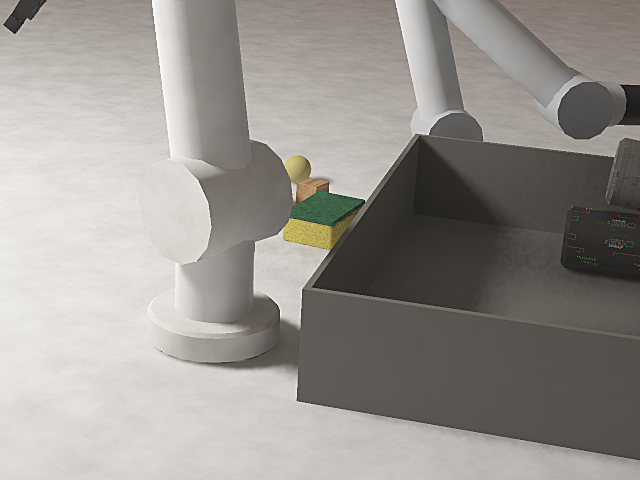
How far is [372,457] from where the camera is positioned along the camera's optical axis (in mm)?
1079

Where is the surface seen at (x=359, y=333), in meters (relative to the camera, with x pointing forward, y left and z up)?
(1.129, -0.038, -0.089)

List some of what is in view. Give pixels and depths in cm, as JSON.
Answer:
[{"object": "ball", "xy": [298, 168], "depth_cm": 179.8}]

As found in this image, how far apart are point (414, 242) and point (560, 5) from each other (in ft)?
7.216

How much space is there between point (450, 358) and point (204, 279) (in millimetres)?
279

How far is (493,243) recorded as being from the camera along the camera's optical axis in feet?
5.287

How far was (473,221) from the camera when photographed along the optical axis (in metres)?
1.689

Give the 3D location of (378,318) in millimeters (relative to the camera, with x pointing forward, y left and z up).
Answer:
(1119, -55, -74)

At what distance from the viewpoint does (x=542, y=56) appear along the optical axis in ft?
5.512

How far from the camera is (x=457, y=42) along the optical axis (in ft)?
9.700

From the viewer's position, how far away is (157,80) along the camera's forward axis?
2.411 m

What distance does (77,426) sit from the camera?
1.104 m

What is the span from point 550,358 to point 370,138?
3.427 feet

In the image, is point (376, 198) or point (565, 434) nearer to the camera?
point (565, 434)

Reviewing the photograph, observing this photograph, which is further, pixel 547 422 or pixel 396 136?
pixel 396 136

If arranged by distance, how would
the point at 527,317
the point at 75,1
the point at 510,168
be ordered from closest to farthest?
the point at 527,317
the point at 510,168
the point at 75,1

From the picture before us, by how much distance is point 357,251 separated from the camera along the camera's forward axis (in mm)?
1336

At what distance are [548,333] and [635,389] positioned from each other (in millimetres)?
93
